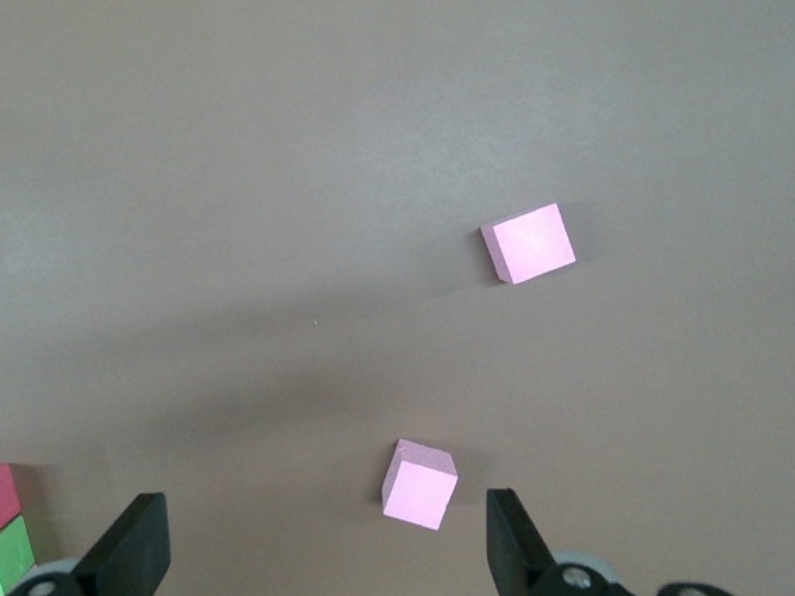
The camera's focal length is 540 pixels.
What gripper opening do I need for the pink block near (x=421, y=479)? Use centimeters.
6.5 centimeters.
Work out how far the pink block near (x=421, y=479) is from the camera's viewpoint. Use centimeters.
54.0 centimeters.
